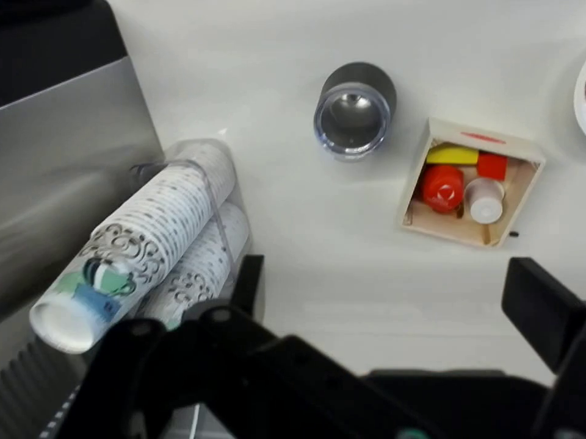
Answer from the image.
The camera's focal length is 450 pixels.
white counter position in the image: (301, 243)
